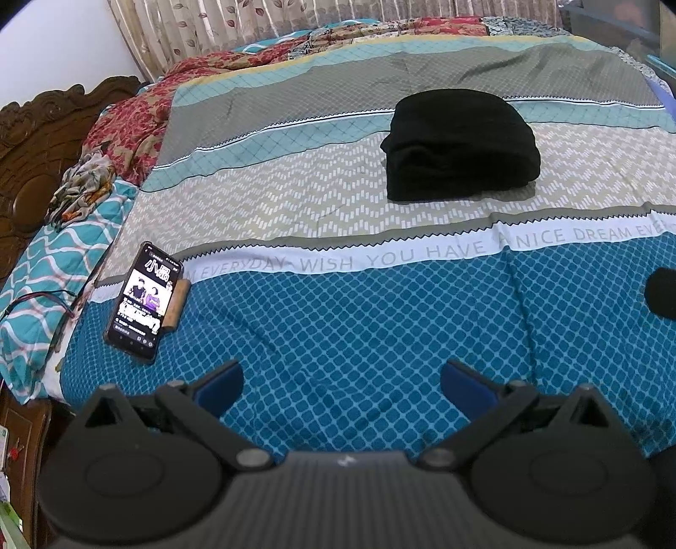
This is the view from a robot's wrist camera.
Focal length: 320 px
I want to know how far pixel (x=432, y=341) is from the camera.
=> Approximately 26.3 centimetres.
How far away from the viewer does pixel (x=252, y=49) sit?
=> Approximately 92.8 centimetres.
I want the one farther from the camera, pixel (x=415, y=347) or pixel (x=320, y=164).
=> Pixel (x=320, y=164).
